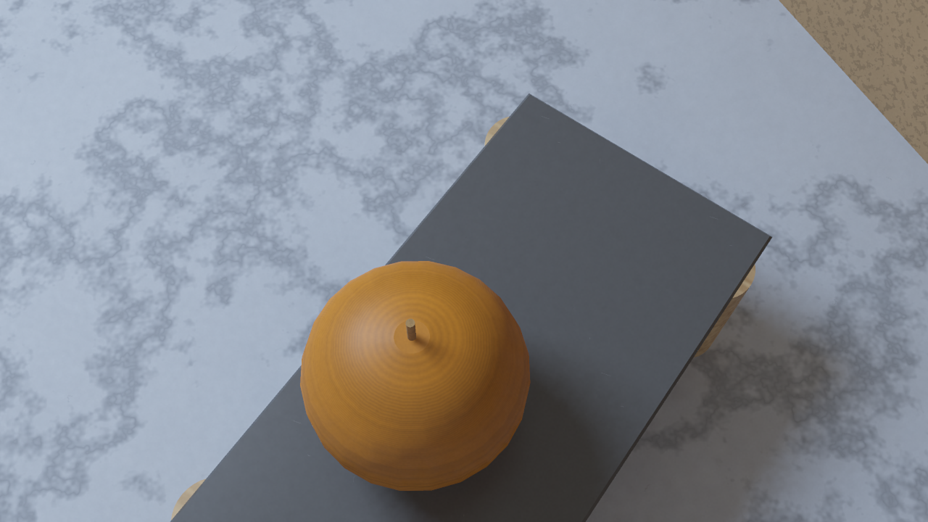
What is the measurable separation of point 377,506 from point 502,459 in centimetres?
4.3

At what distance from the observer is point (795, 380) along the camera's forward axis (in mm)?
402

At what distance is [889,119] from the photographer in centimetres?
45.6

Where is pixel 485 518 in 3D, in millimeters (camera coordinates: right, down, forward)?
(7, 82, 315)

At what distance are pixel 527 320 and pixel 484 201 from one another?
0.162 ft

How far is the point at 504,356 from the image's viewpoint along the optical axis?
0.923ft

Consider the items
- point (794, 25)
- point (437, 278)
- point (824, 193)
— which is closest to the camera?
point (437, 278)

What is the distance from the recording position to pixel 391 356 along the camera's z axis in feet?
0.890

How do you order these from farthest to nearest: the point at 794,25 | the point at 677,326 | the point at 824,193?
the point at 794,25 > the point at 824,193 > the point at 677,326

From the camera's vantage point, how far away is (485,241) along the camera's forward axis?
0.358 meters

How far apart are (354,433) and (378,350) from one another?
0.024m

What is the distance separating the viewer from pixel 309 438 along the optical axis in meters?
0.326

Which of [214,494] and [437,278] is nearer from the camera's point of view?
[437,278]

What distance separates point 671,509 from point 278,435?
0.156 m

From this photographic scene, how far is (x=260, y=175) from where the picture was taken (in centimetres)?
44.2

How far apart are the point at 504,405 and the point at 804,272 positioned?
199 millimetres

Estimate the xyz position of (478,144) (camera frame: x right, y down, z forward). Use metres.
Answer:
(0.006, -0.053, 0.449)

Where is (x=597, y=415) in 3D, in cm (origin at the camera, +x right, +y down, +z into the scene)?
(4.5, 5.2, 33.0)

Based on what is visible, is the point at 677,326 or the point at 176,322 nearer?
the point at 677,326

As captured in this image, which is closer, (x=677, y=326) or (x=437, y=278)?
(x=437, y=278)

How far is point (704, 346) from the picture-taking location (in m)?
0.396

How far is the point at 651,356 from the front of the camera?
1.114 ft

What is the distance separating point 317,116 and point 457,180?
0.375ft
